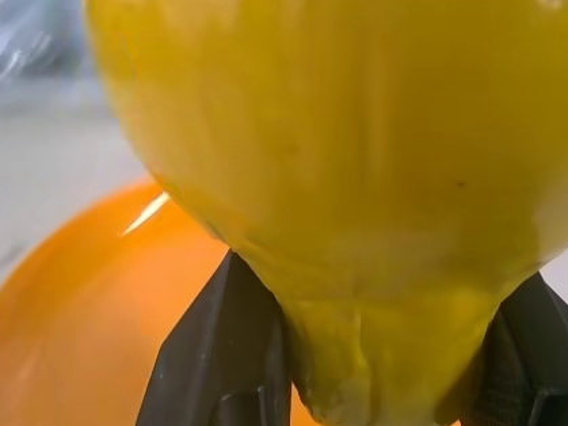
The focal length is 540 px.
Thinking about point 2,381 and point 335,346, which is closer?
point 335,346

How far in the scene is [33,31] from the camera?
0.34 metres

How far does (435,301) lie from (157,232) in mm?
196

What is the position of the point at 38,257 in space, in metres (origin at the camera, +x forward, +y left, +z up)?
(0.214, 0.095, -0.017)

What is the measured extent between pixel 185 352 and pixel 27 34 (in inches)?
13.33

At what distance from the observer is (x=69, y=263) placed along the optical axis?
0.717 ft

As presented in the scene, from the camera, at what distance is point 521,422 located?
5.9cm

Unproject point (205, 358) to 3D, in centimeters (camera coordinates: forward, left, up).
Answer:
(6.0, 0.9, -1.6)

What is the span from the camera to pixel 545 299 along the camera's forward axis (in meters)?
0.07

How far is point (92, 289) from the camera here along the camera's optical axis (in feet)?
0.71

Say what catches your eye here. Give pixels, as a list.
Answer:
- plate (58, 400)

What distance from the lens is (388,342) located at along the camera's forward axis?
0.06 metres

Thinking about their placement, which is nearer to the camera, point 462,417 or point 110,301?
point 462,417

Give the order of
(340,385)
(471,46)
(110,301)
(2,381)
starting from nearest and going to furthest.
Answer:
(471,46) < (340,385) < (2,381) < (110,301)

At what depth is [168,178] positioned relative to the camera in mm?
63

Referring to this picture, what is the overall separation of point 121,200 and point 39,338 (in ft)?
0.23

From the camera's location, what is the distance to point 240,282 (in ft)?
0.22
